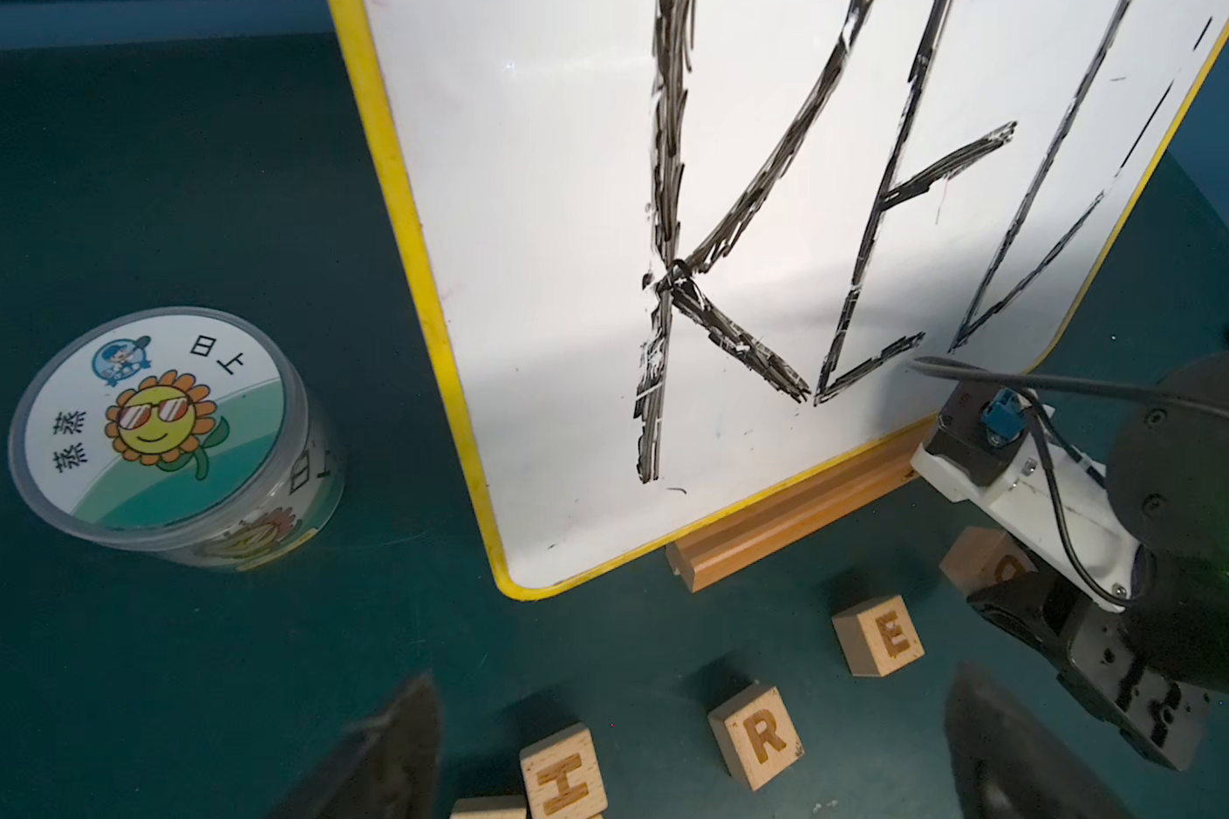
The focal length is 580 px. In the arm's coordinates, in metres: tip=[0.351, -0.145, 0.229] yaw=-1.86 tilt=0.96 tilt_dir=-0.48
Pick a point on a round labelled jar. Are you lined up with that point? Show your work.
Round labelled jar: pixel (170, 433)
Where the gripper would land if lowered straight down: (569, 671)
Gap right in the image ≈ -0.152 m
Gap up in the image ≈ 0.072 m
Image right, in the arm's axes = (cos(yaw), sin(yaw)) = (cos(-1.86), sin(-1.86)) = (-0.285, -0.958)
Image up, in the arm's axes = (-sin(yaw), cos(yaw)) = (0.958, -0.285)
Move = gap right × image right + gap up × image up = -0.152 × (-0.285, -0.958) + 0.072 × (0.958, -0.285) = (0.112, 0.125) m
Goal = tip + move = (0.351, -0.145) + (0.112, 0.125) = (0.463, -0.020) m
Distance to move = √(0.112² + 0.125²) = 0.168 m
Lined up (within 0.02 m)? 0.168 ≥ 0.02, so no
